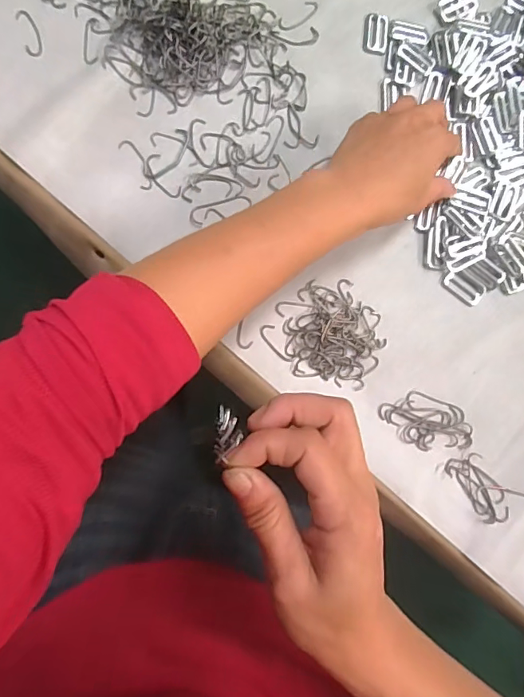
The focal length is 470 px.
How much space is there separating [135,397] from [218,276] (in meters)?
0.072

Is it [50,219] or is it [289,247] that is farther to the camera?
[50,219]

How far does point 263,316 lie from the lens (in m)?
0.355

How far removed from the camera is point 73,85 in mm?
347

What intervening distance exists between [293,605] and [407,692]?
7.2 centimetres

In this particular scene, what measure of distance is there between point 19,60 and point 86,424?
29.8 centimetres

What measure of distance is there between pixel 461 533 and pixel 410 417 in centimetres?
9.7

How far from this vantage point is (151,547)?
1.242 feet

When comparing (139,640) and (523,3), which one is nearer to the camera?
(139,640)

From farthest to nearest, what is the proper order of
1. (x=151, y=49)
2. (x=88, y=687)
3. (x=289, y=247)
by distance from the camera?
1. (x=151, y=49)
2. (x=88, y=687)
3. (x=289, y=247)

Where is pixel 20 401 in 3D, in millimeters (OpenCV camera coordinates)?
(-95, 20, 196)

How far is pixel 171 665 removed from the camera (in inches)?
12.63

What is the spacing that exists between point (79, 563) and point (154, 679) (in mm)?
101

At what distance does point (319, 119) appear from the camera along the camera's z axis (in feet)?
1.176

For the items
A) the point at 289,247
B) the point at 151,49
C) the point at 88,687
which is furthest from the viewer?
the point at 151,49

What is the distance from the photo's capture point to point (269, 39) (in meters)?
0.355

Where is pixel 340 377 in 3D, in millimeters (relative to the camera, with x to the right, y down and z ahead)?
(60, 21, 361)

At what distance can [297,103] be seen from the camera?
0.358 m

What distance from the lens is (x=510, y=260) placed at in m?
0.363

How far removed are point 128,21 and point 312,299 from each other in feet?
0.850

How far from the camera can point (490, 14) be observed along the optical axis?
1.195ft

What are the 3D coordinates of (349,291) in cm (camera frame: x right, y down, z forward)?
(6.9, -4.5, 36.2)
